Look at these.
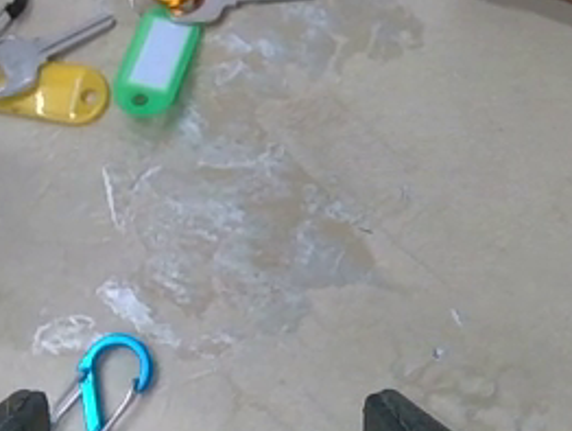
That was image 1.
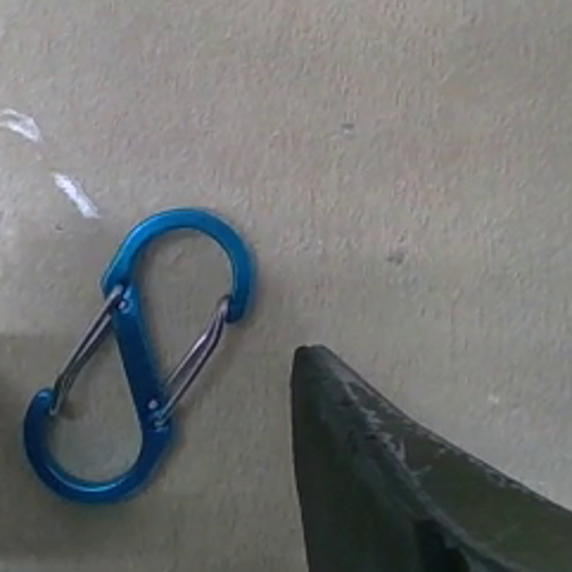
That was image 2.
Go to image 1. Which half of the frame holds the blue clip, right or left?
left
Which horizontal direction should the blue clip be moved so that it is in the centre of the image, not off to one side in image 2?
right
